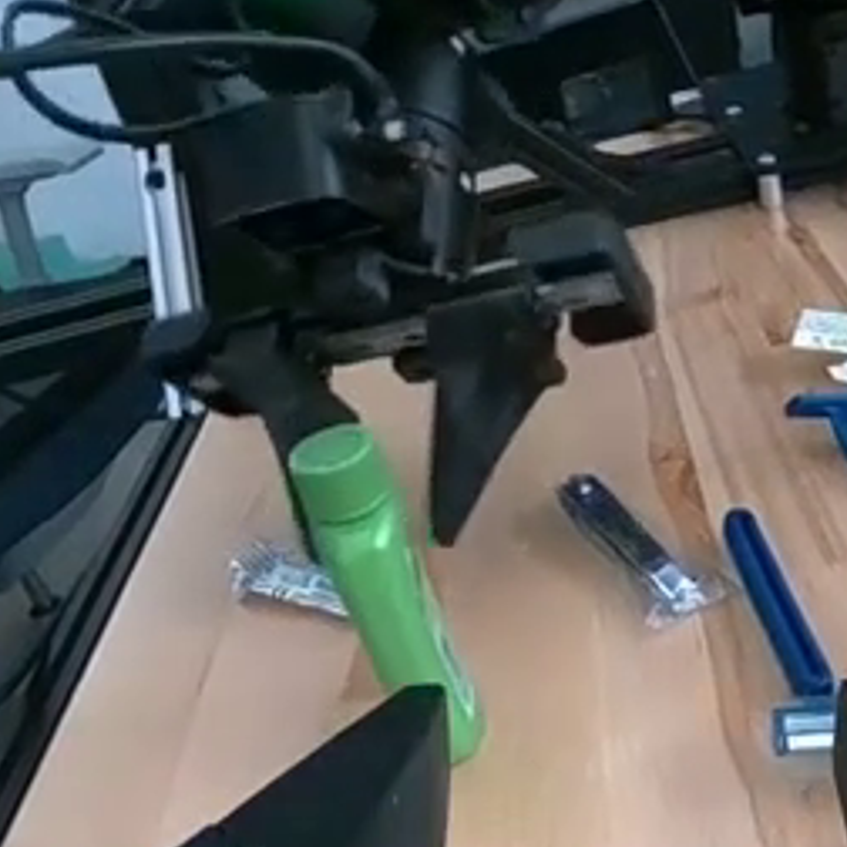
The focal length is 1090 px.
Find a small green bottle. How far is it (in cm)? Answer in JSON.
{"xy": [337, 462], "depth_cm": 25.3}
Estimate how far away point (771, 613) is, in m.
0.316
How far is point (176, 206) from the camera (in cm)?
56.8
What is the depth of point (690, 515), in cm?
37.8
